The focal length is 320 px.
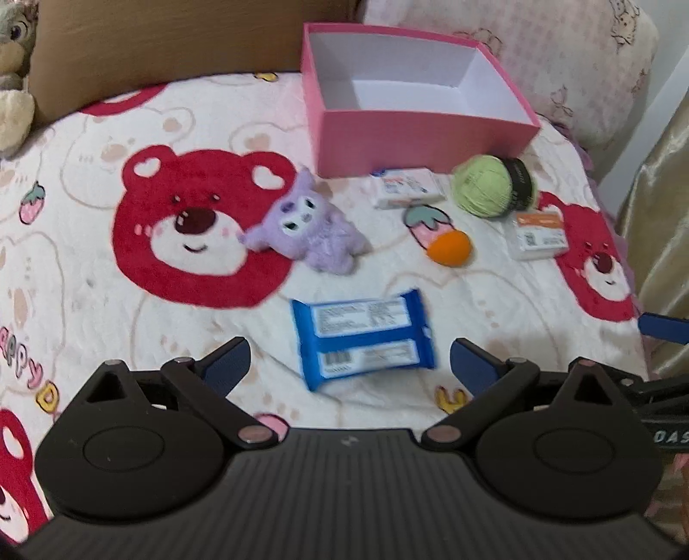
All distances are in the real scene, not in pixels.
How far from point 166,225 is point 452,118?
13.23 inches

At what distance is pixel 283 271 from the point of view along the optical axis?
320mm

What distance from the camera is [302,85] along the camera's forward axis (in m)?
0.427

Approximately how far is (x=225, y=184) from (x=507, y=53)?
1.656ft

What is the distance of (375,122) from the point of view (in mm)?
299

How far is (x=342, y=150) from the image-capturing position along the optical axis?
1.094 ft

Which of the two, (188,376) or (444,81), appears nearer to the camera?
(188,376)

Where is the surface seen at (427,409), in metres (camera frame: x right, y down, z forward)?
(0.075, 0.129, 0.284)

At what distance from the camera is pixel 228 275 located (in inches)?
12.14

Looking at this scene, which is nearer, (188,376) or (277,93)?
(188,376)

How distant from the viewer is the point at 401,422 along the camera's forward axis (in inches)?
10.87

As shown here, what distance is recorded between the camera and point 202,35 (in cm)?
34.4

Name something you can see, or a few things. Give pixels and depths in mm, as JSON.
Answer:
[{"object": "bed", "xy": [86, 302], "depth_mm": 265}, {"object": "blue wipes pack", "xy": [364, 338], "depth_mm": 286}]

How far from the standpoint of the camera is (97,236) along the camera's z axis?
0.296 m

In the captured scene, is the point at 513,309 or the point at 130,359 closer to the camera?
the point at 130,359

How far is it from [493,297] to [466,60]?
0.395 meters

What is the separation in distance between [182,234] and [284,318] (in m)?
0.149

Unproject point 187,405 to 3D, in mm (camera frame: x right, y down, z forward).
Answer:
(-43, 34, 73)
